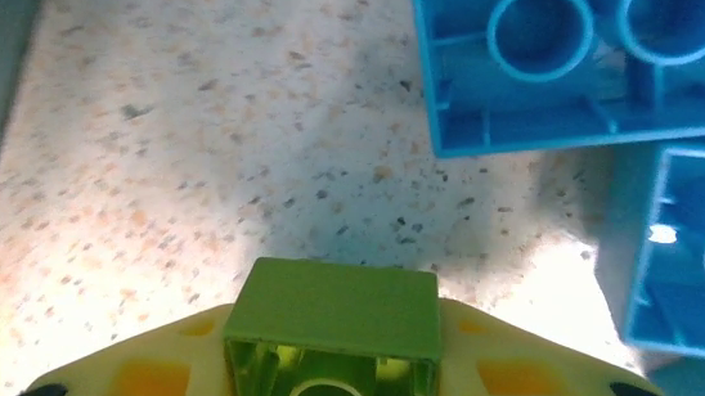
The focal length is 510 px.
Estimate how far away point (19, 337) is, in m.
0.150
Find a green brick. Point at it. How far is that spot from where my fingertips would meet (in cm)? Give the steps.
Where the fingertips would meet: at (334, 332), depth ≈ 9.3 cm
Green brick: at (332, 345), depth ≈ 7.4 cm
Ahead = object depth - fingertip depth = 7.4 - 9.3 = -1.9 cm
Right of the fingertips ≈ -0.1 cm
Down from the fingertips ≈ -0.5 cm
Distance = √(ahead² + right² + down²) = √((-1.9)² + (-0.1)² + (-0.5)²) = 2.0 cm
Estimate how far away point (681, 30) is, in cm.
6.5
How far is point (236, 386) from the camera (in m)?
0.071
